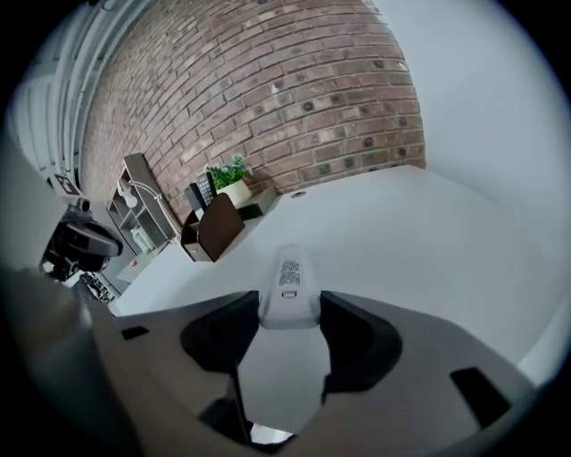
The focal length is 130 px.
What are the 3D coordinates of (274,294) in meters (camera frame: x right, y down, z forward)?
(-0.012, 0.055, 0.103)

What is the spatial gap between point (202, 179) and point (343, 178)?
1.620 ft

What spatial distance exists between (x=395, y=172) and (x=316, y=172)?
0.299 meters

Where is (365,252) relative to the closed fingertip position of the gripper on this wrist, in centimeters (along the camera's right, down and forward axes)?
(11.9, -1.7, 7.4)

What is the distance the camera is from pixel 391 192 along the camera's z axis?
0.963ft

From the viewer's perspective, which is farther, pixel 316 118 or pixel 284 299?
pixel 316 118

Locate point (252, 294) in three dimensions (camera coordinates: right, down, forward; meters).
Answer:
(-0.027, 0.050, 0.094)

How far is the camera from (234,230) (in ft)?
1.211

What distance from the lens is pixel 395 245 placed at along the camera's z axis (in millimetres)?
167

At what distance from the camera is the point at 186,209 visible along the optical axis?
70.5 cm

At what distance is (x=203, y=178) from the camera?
32.8cm

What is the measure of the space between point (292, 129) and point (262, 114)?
128mm

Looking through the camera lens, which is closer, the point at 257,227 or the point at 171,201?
the point at 257,227

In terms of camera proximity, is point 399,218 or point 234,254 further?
point 234,254

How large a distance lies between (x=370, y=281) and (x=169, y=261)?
2.054 ft

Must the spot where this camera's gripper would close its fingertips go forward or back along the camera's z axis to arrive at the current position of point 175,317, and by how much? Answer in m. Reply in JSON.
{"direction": "back", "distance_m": 0.062}

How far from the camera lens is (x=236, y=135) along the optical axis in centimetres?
46.6

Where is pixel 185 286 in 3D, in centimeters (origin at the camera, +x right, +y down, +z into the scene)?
(-24.0, 13.6, 25.4)

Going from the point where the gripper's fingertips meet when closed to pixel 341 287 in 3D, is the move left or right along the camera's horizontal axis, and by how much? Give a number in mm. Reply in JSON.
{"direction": "right", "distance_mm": 70}

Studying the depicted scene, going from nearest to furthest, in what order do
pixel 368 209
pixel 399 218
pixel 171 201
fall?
1. pixel 399 218
2. pixel 368 209
3. pixel 171 201

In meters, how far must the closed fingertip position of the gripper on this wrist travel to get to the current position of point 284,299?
0.009

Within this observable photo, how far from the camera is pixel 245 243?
32.4 centimetres

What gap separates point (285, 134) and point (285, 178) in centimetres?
17.6

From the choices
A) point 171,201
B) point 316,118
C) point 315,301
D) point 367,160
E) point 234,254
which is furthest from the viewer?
point 171,201

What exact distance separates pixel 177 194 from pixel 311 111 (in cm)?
81.9

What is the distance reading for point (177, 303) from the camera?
210 mm

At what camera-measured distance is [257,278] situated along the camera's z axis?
0.209 metres
